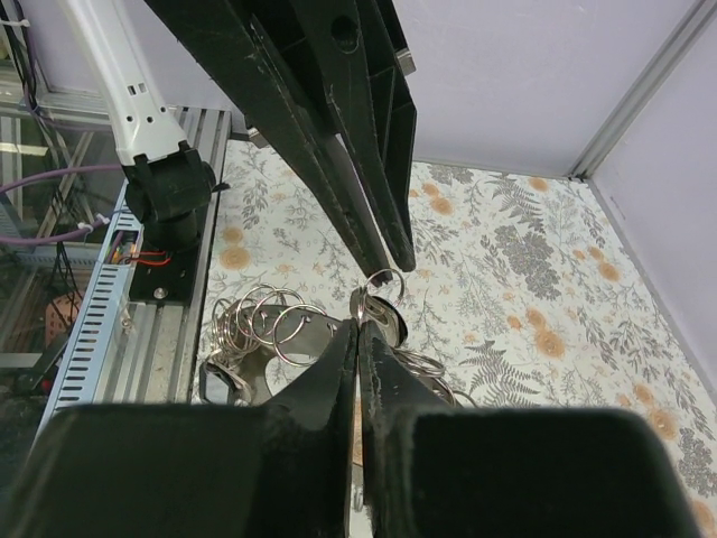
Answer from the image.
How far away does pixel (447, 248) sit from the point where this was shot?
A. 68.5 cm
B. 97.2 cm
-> A. 68.5 cm
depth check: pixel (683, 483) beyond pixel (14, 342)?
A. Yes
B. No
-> B. No
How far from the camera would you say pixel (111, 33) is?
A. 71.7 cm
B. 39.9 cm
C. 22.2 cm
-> B. 39.9 cm
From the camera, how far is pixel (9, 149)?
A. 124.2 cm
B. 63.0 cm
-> B. 63.0 cm
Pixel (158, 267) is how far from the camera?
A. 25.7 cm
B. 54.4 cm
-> B. 54.4 cm
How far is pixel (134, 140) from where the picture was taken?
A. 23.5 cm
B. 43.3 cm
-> B. 43.3 cm
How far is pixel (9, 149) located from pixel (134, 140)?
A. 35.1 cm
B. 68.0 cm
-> A. 35.1 cm
